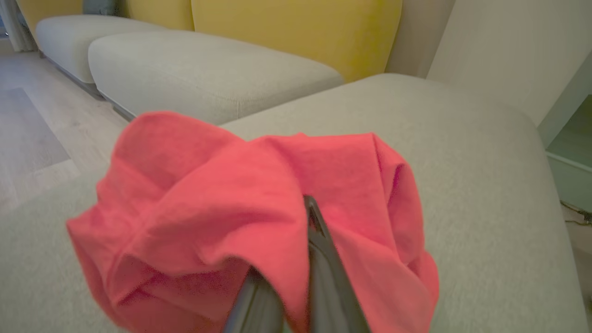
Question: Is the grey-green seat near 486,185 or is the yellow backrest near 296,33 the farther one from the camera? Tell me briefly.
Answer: The yellow backrest, I'd say.

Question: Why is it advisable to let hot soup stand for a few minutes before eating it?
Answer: Letting it stand allows it to cool, which reduces the risk of burning one's mouth.

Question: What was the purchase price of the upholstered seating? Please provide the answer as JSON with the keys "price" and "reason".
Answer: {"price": null, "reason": "The purchase price cannot be determined from the photo."}

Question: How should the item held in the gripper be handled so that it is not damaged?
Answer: It should be held with a gentle but secure grip and moved slowly so that the fabric does not snag or stretch.

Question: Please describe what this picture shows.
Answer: A dark gripper holds a crumpled piece of coral-red fabric in front of pale upholstered seating with yellow backrests in an indoor room.

